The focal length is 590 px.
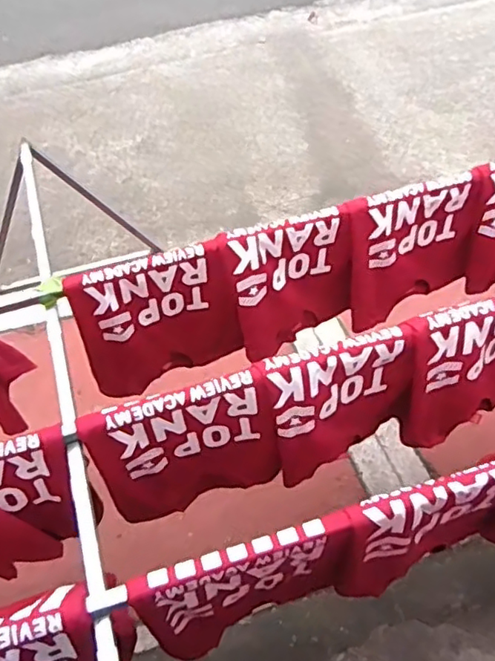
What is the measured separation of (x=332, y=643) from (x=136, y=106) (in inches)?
90.05

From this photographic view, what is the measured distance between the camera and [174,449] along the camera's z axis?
0.974 m

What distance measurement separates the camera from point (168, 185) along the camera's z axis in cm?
234.0

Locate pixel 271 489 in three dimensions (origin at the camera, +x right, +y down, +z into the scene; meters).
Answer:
(0.062, 0.414, 1.529)

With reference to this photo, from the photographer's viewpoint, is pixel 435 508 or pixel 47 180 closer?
pixel 435 508

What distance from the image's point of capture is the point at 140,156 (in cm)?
244.2

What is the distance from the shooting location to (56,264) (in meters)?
2.077

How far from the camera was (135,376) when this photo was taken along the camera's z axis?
4.211 feet

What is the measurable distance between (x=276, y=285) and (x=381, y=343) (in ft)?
1.081

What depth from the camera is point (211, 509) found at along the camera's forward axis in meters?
1.479

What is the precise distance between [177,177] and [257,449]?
157.8cm

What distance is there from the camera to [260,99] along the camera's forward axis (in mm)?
2637

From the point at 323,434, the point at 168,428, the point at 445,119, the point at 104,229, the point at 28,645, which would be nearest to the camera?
the point at 28,645

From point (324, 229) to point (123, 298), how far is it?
415 mm

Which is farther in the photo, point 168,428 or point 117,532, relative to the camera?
point 117,532

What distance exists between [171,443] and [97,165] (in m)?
1.749

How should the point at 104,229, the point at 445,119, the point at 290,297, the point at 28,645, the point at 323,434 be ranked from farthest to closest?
the point at 445,119 → the point at 104,229 → the point at 290,297 → the point at 323,434 → the point at 28,645

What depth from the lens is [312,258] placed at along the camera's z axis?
1.219 meters

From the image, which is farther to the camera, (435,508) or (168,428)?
(168,428)

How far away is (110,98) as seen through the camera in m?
2.707

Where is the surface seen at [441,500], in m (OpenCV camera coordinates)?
(0.258, 0.225, 0.785)

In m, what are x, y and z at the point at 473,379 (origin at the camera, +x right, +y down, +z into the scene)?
(0.411, 0.088, 1.081)

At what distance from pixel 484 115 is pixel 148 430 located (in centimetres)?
218.5
